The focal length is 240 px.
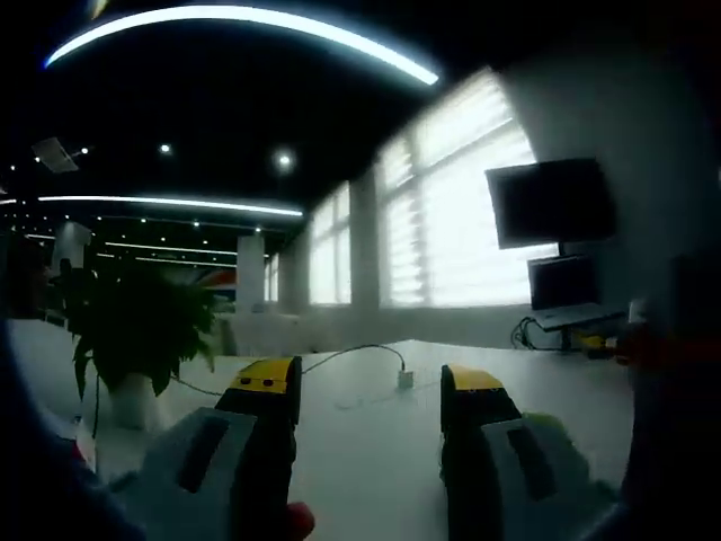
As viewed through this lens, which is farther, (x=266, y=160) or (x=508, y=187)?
(x=266, y=160)

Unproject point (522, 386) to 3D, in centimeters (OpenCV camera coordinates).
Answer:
(40.4, 32.7, 46.4)

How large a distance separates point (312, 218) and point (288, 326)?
2.504m

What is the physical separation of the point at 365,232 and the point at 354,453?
261.5 cm

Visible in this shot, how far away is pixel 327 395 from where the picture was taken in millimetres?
565

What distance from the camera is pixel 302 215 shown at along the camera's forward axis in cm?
453.0

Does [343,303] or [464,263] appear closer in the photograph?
[464,263]

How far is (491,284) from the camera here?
141.8cm

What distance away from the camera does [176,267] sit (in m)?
4.229

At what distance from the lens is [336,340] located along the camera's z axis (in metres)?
3.166

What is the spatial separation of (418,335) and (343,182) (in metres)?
2.565

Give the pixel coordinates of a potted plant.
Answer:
(130, 331)

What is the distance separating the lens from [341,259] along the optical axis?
326.4 cm

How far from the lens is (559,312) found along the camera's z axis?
2.488 feet

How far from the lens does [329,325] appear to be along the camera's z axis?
3404 millimetres

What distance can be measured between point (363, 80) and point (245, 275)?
4.496 meters

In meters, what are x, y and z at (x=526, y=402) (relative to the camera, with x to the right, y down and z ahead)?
(0.350, 0.313, 0.368)

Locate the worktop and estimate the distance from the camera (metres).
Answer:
(361,417), 0.434 metres

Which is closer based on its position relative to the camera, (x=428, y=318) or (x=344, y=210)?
(x=428, y=318)
